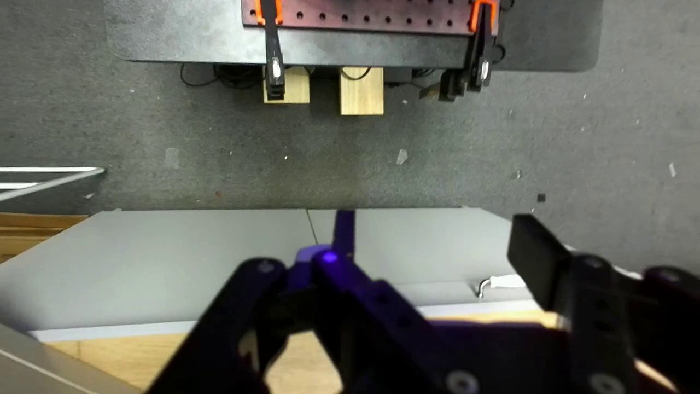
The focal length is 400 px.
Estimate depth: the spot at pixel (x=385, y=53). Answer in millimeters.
475 mm.
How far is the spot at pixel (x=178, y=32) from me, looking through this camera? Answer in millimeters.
About 438 mm.
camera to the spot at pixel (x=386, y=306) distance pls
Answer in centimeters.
I'd estimate 9.3 cm.
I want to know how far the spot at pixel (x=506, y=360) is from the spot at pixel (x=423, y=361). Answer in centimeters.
I get 2.3 cm.
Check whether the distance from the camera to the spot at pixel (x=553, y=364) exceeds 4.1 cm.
Yes
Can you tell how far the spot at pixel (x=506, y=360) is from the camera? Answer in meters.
About 0.085 m from the camera.
